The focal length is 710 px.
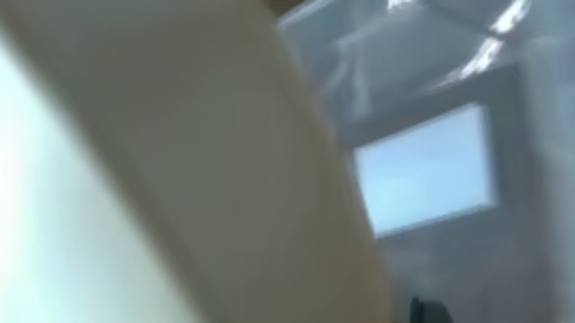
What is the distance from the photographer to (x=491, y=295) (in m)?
0.434

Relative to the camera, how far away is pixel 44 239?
0.436 feet

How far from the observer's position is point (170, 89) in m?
0.062

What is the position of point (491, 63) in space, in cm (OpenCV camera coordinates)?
(13.8, -6.6, 46.1)

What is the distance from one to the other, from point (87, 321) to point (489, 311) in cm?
34.3

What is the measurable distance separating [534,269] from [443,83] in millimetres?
148

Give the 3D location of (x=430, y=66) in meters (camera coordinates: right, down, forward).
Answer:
(0.103, -0.068, 0.492)

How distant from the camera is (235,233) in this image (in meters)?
0.064

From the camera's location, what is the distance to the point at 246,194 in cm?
6.6

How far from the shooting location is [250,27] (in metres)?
0.076

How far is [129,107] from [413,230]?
45.2cm

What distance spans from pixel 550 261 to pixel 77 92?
39.6cm

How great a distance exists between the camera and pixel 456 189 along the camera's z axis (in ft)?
1.542

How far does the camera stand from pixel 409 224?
0.500 metres

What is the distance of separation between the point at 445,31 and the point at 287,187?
42.0 cm

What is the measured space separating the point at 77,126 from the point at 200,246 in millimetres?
14

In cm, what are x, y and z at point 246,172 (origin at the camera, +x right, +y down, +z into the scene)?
(-0.4, 0.1, 6.7)

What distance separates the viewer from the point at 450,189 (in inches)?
18.65
